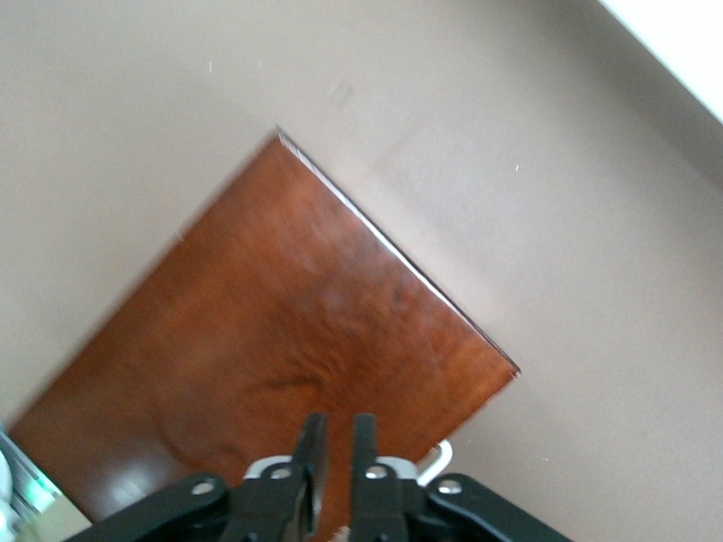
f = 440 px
What's the camera depth reading for the spot at pixel (606, 521) (centimetres)? Round it. Use a full sentence. -> The z-distance from the camera to the spot at pixel (606, 521) is 53 centimetres.
I want to know how far the spot at pixel (520, 125) is from the camera. [centimetres] Round it. Use a full sentence. -> The spot at pixel (520, 125) lies at roughly 51 centimetres from the camera.
The spot at pixel (259, 468) or the spot at pixel (180, 129): which one is nearer the camera? Use a full sentence. -> Checking the spot at pixel (259, 468) against the spot at pixel (180, 129), the one with less depth is the spot at pixel (259, 468).
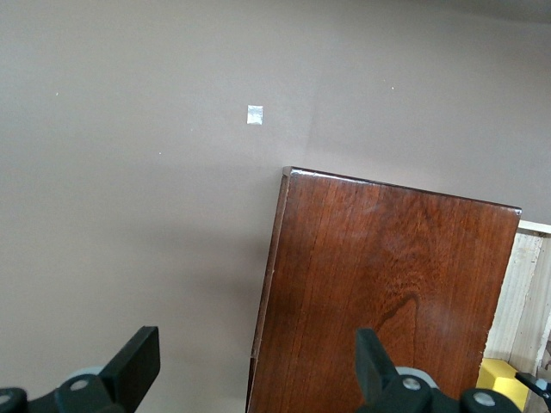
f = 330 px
What's the camera depth reading for the spot at pixel (110, 387) (centimetres)? Round it. Use a full sentence. -> The z-distance from the camera to the spot at pixel (110, 387) is 11 centimetres.
I want to know how far the spot at pixel (163, 292) is from the camera. [centimetres] Round it. Use a full sentence. -> The spot at pixel (163, 292) lies at roughly 57 centimetres from the camera.
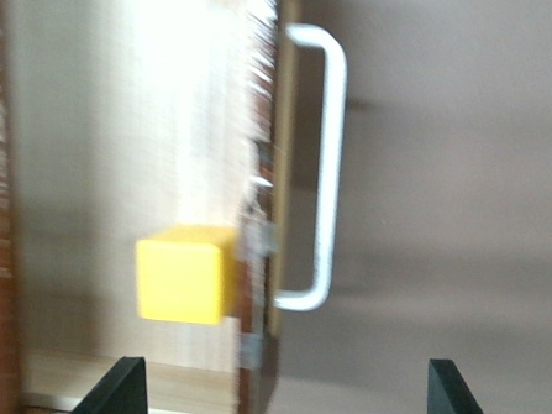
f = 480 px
What's the camera depth reading for the spot at pixel (295, 345) (centimetres)? Round it. Use a full sentence. -> The z-distance from the camera to the spot at pixel (295, 345) is 46 centimetres.
I want to know how far the spot at pixel (461, 219) is from the camera. [centimetres] Round it. Use a full sentence. -> The spot at pixel (461, 219) lies at roughly 40 centimetres from the camera.
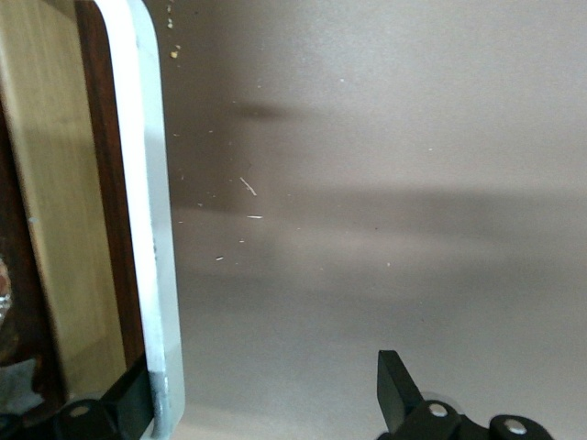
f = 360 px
What's the camera depth reading for the spot at pixel (41, 174) (centimetres)? Round it. Use a full sentence. -> The z-distance from the camera to the spot at pixel (41, 174) is 12 centimetres.
I want to know how far the spot at pixel (256, 166) is from the camera. [centimetres] Round it. Use a full sentence. -> The spot at pixel (256, 166) lies at roughly 25 centimetres from the camera.
